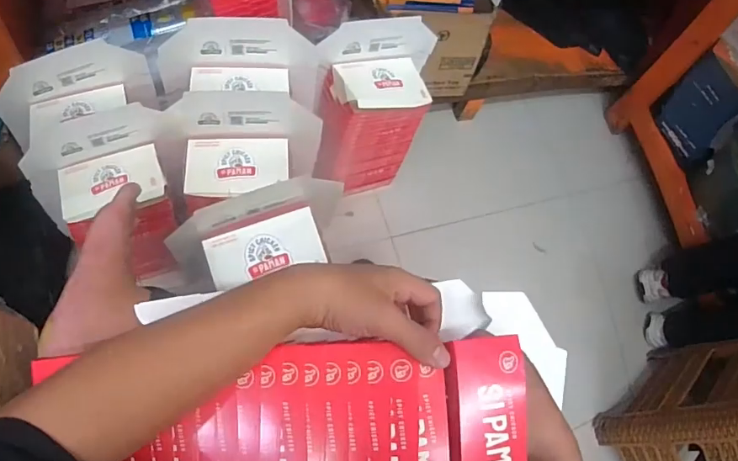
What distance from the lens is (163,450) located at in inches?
14.14

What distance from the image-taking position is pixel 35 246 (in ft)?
3.191

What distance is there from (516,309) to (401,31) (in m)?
0.618

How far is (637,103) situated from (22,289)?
179.5cm

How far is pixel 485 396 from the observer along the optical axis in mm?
383

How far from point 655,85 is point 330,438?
1549mm

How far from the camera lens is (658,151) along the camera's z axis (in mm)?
1411

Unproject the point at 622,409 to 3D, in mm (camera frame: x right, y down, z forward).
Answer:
(701, 434, 1199)

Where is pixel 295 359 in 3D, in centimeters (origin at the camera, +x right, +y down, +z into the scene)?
(-5.4, 9.9, 38.9)

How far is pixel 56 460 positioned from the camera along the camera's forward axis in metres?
0.239

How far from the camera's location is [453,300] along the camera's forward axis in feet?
1.722

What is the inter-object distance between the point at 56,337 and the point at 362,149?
2.337 ft

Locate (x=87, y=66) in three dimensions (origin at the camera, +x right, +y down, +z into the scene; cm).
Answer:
(-46.7, -29.7, 77.2)

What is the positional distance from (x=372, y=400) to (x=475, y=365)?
84 millimetres

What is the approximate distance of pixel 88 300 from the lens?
19.53 inches

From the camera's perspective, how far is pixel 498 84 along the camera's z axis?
1.344 meters

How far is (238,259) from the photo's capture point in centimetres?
76.6
